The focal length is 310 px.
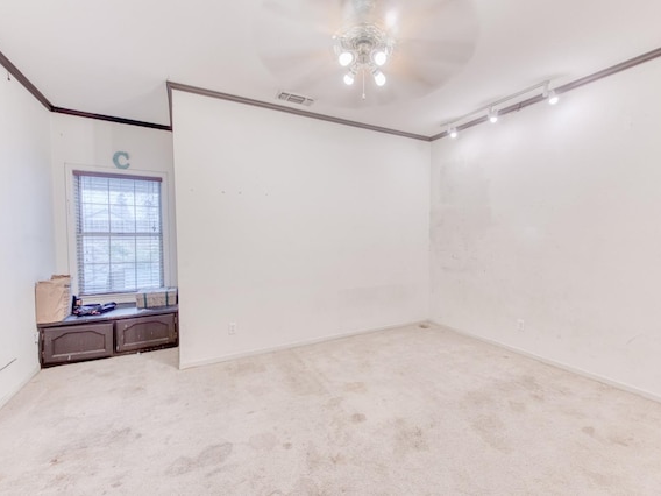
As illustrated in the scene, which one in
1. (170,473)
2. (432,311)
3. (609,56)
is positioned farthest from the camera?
(432,311)

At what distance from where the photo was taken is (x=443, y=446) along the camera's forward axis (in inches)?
76.3

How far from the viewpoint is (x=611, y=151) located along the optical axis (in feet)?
8.51

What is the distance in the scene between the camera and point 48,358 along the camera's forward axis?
3262mm

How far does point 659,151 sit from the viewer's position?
2.32 meters

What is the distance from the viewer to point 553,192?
3033mm

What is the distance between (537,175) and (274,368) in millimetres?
3375

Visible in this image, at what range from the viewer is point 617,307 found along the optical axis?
2.58 metres

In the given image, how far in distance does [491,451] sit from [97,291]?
4444mm

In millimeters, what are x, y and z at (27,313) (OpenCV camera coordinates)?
(-2771, 606, 3020)

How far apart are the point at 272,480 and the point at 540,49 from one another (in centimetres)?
350

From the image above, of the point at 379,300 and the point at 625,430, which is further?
the point at 379,300

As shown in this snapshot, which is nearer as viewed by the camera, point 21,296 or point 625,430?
point 625,430

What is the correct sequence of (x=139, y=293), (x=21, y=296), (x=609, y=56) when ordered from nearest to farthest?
(x=609, y=56)
(x=21, y=296)
(x=139, y=293)

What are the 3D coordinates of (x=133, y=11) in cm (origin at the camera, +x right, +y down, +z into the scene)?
(-126, -152, 208)

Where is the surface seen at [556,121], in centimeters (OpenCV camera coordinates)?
(226, -126, 299)

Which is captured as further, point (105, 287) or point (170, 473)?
point (105, 287)

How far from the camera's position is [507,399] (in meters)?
2.45

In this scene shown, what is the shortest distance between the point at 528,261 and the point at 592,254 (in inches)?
23.3

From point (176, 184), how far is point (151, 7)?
1.43 meters

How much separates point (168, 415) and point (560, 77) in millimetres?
4345

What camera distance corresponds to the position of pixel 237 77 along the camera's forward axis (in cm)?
289

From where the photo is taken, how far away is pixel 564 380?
2.74m
